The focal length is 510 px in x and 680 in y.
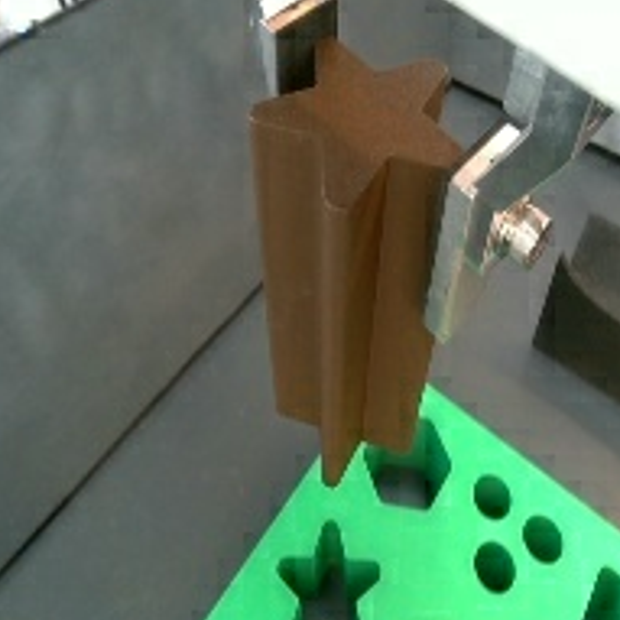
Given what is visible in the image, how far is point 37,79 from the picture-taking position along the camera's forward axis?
36.9 centimetres

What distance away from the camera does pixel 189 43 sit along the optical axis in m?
0.430

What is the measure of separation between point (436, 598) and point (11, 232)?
1.058 ft

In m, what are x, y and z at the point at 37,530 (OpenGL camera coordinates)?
(-0.184, -0.112, -0.349)

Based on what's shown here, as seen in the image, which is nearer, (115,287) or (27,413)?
(27,413)

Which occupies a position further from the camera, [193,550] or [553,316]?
[553,316]

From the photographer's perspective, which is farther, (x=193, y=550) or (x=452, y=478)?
(x=193, y=550)

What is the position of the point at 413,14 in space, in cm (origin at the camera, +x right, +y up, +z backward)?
(11.7, 24.9, -57.0)

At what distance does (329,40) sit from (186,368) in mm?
304

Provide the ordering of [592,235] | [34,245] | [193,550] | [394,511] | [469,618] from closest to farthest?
[469,618] → [394,511] → [193,550] → [34,245] → [592,235]

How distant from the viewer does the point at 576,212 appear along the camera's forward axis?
19.06 inches

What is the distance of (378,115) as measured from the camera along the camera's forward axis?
0.127m

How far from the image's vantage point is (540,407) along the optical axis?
37.5 centimetres

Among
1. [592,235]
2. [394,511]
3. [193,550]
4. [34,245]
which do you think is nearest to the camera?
[394,511]

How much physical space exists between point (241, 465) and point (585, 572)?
0.739ft

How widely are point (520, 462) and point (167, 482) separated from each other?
24.0 centimetres

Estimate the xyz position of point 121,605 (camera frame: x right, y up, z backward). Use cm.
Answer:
(-11.9, -14.0, -32.2)

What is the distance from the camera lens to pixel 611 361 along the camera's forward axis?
0.360m

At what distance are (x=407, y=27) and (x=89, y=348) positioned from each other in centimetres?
41.6

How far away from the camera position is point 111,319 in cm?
38.3

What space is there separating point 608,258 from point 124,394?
40.3 centimetres

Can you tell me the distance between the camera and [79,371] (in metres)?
0.369

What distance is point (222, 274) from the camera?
1.418 ft
